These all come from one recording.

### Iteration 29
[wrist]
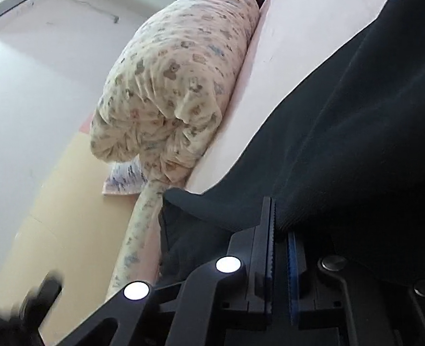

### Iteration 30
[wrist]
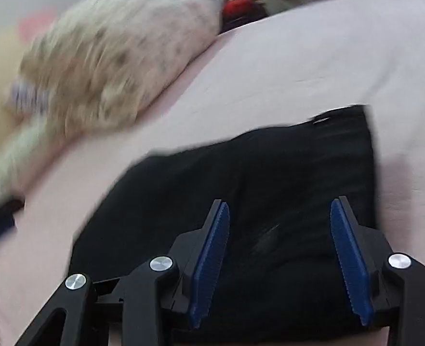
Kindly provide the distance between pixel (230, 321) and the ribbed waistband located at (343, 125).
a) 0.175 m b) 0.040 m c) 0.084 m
a

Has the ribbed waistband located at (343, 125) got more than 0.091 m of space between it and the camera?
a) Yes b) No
a

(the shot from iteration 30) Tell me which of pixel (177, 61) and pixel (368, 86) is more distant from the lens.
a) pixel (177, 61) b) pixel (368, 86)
a

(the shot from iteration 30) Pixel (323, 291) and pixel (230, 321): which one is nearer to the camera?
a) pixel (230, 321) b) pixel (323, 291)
b

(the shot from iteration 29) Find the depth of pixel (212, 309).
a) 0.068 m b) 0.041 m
a

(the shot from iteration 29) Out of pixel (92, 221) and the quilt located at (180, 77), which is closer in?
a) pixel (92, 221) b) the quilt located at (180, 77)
b

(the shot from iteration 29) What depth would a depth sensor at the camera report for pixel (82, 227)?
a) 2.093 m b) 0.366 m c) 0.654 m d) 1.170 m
d

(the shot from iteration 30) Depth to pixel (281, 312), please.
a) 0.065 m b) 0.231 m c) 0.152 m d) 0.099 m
c

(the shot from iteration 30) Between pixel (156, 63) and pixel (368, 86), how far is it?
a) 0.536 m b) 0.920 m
a

